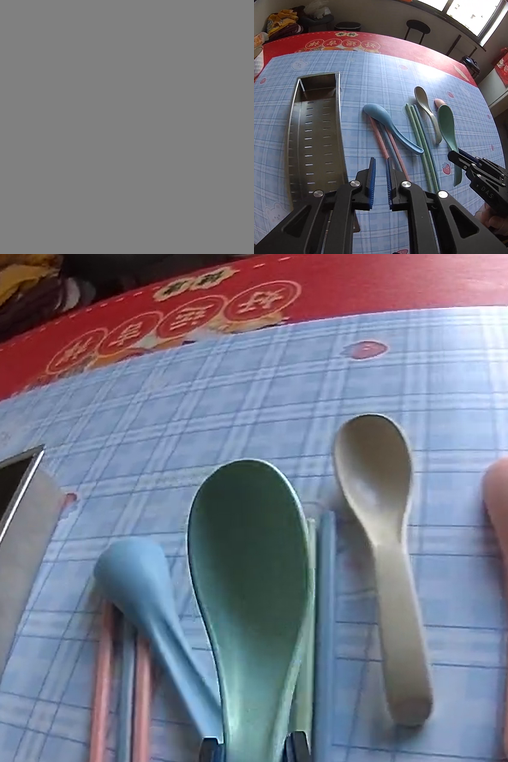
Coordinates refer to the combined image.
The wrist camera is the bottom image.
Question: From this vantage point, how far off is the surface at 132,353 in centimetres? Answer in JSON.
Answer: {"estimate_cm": 48}

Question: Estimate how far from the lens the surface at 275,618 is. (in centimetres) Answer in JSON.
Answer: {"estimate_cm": 13}

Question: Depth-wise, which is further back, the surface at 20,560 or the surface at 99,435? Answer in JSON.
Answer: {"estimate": "surface at 99,435"}

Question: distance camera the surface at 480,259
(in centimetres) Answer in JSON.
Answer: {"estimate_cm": 40}

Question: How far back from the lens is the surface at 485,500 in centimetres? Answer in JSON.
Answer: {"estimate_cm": 21}

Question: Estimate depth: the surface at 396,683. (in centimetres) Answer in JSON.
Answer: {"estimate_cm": 16}

